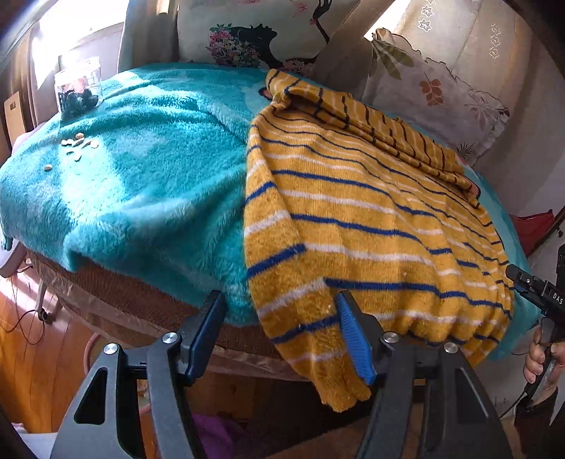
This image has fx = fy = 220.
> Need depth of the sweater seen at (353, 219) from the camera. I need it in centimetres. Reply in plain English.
It's roughly 14.2 cm from the lens.
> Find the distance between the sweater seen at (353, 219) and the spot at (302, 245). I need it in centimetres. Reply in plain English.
roughly 5.1 cm
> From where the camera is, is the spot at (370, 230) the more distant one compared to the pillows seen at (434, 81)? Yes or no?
No
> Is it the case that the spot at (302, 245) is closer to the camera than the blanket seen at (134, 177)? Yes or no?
Yes
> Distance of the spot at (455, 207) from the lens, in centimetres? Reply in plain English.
22.9 cm or so.
